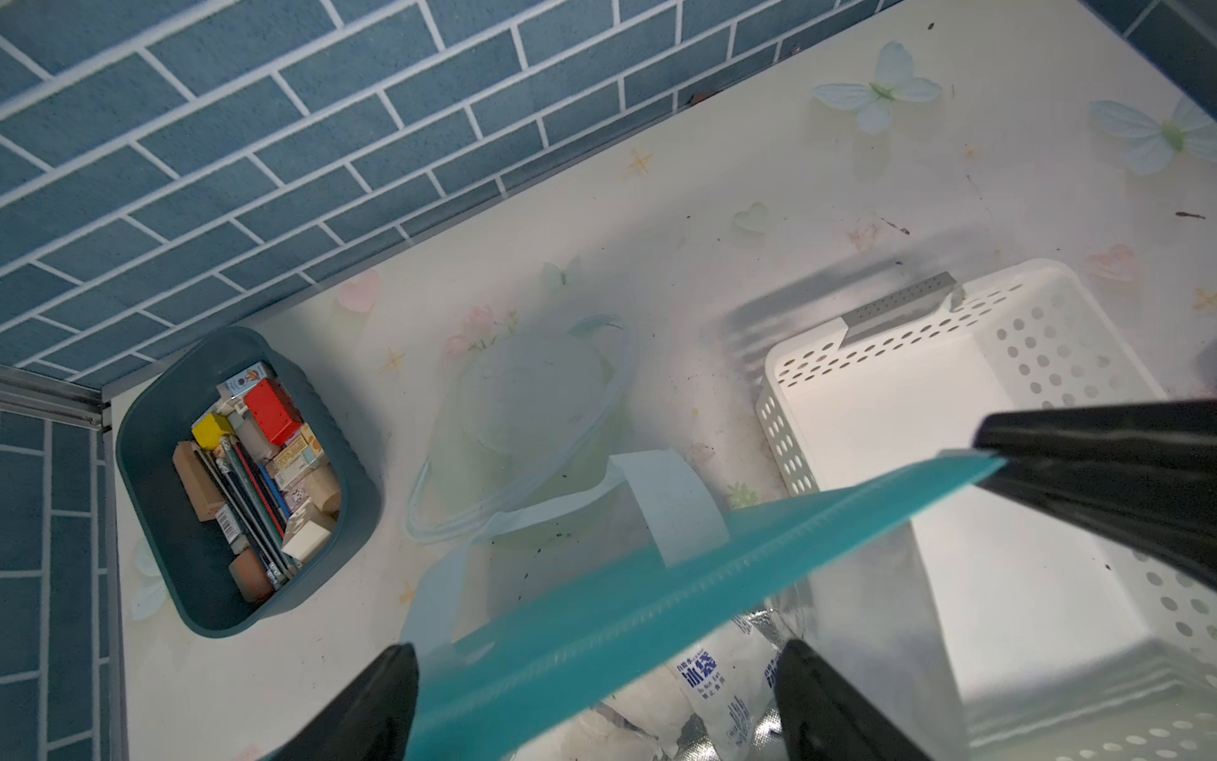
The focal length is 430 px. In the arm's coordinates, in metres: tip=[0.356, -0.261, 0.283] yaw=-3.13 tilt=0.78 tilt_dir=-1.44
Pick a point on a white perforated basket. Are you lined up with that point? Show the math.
White perforated basket: at (1079, 635)
Where the gripper would land if lowered vertically: (635, 576)
Error right in the image ~ 0.310 m
Error up in the image ~ -0.036 m
Image right, in the arm's axes = (cos(yaw), sin(yaw)) = (cos(-3.13), sin(-3.13)) = (-1.000, -0.012)
Image up, in the arm's axes = (-sin(yaw), cos(yaw)) = (0.012, -1.000)
Move = error right * image right + error up * image up = 0.310 * (-1.000, -0.012) + (-0.036) * (0.012, -1.000) = (-0.310, 0.032) m
Target = tip + move = (0.356, -0.261) + (-0.310, 0.032) = (0.046, -0.229) m
Length of the move = sqrt((-0.310)**2 + 0.032**2) = 0.312 m
Lined up (within 0.02 m)? 0.312 >= 0.02, so no
